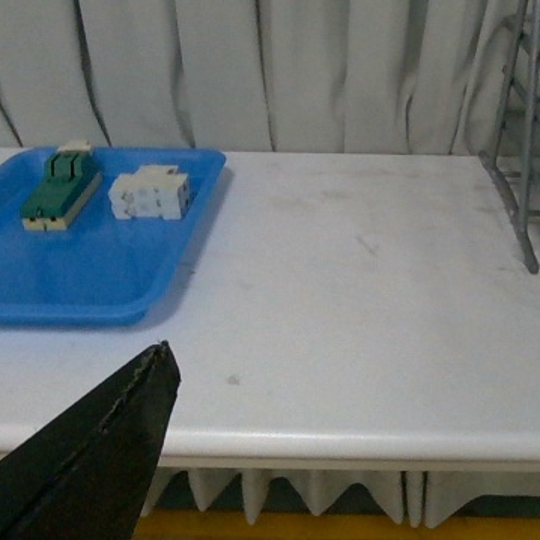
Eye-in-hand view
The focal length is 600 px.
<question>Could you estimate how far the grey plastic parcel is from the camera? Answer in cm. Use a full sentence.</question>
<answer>I don't see the grey plastic parcel anywhere in the frame.</answer>
<question>Along the viewing direction, how far away is the blue plastic tray at [9, 262]? Answer in cm. Use a full sentence.</question>
<answer>The distance from the camera to the blue plastic tray at [9, 262] comes out to 58.8 centimeters.</answer>
<question>open gripper how much for the green-and-cream switch? Answer in cm. Use a full sentence.</question>
<answer>The physical width of the green-and-cream switch comes out to 5.9 centimeters.</answer>
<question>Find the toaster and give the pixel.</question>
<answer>I can't spot any toaster.</answer>
<question>i wonder if the white block is wider than 4 centimeters</question>
<answer>Yes</answer>
